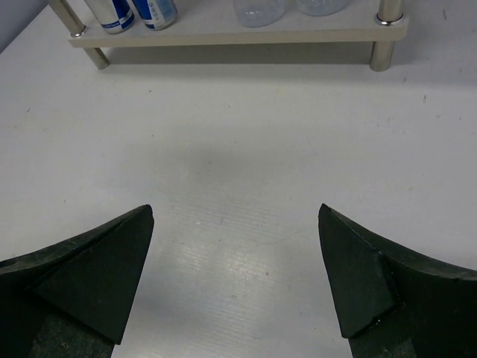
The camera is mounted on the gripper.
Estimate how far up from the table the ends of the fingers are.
The tips are 151 millimetres up.
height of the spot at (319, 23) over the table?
Its height is 64 millimetres.
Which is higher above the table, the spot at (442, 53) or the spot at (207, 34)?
It's the spot at (207, 34).
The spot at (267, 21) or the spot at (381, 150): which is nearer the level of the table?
It's the spot at (381, 150).
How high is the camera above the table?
It's 285 millimetres up.
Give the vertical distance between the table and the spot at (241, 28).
It's 65 millimetres up.
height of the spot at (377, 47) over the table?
Its height is 32 millimetres.
